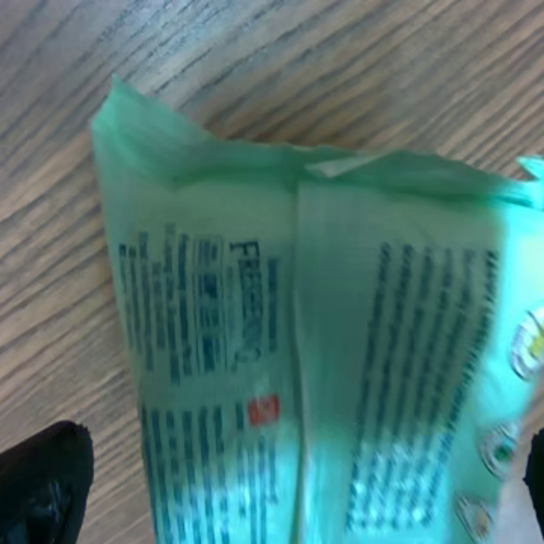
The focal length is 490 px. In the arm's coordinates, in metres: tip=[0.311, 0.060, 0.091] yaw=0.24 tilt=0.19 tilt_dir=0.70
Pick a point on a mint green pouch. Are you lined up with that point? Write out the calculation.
Mint green pouch: pixel (342, 278)
Going straight down, the gripper lands at: (312, 450)
Error right in the image ≈ 0.002 m
Error up in the image ≈ 0.042 m
Image right, in the arm's axes = (cos(yaw), sin(yaw)) = (cos(0.24), sin(0.24)) = (0.971, 0.238)
Image up, in the arm's axes = (-sin(yaw), cos(yaw)) = (-0.238, 0.971)
Move = error right * image right + error up * image up = 0.002 * (0.971, 0.238) + 0.042 * (-0.238, 0.971) = (-0.008, 0.041) m
Target = tip + move = (0.311, 0.060) + (-0.008, 0.041) = (0.303, 0.101) m
Distance to move = sqrt((-0.008)^2 + 0.041^2) = 0.042 m
Lined up (within 0.02 m)? 0.042 >= 0.02, so no
